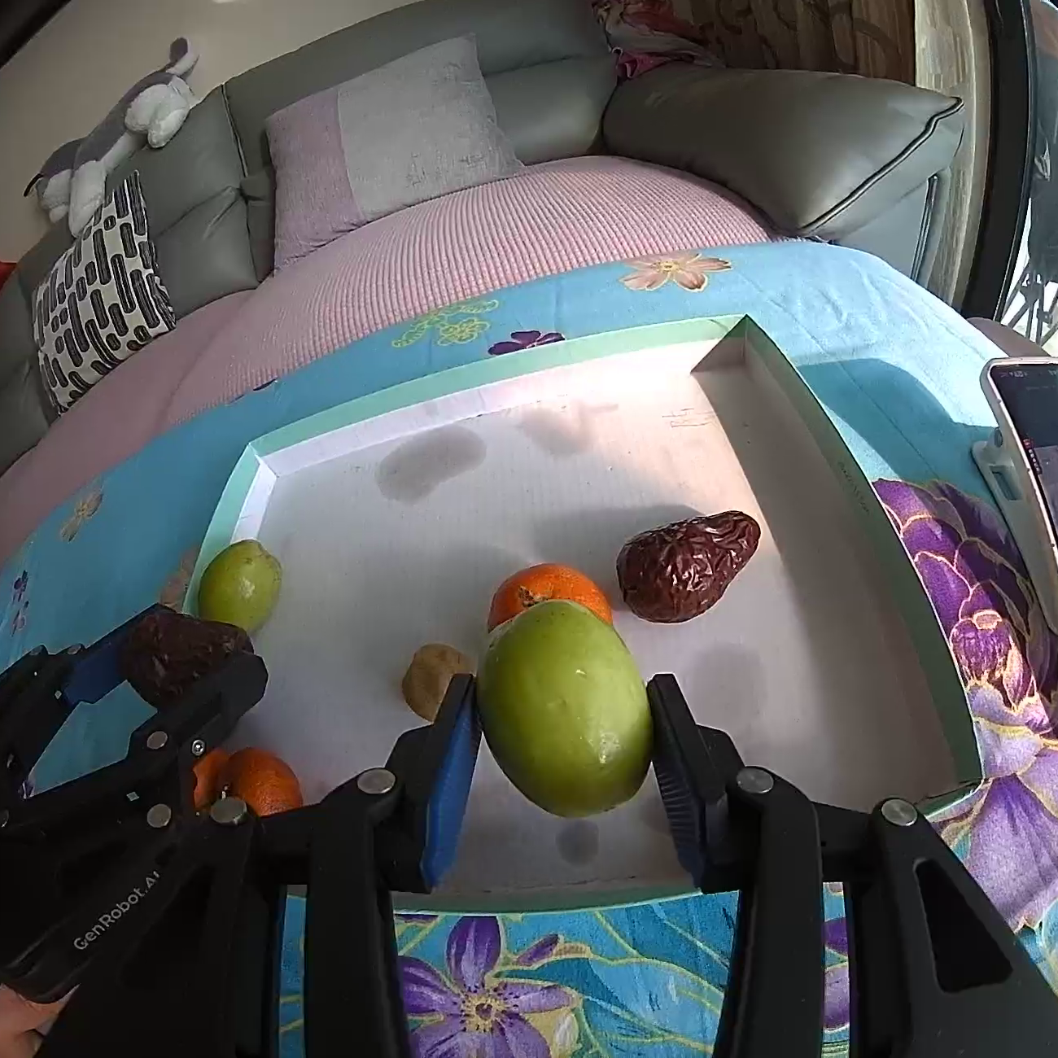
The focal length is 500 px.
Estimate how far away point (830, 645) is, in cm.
15.4
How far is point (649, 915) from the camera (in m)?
0.122
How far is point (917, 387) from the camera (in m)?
0.211
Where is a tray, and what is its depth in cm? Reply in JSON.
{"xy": [395, 504], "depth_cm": 23.3}
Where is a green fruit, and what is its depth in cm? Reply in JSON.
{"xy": [562, 696], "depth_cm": 9.5}
